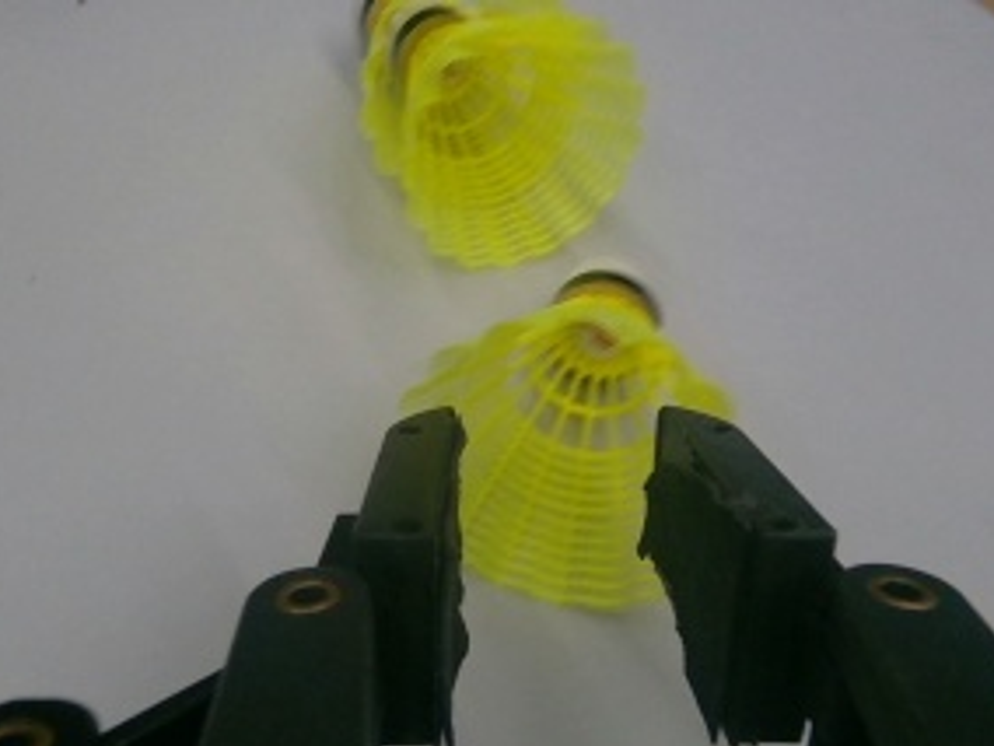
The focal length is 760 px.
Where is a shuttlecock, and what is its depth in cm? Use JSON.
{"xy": [502, 113], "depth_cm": 21.4}
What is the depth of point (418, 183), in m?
0.199
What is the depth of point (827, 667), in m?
0.072
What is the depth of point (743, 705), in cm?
7.9
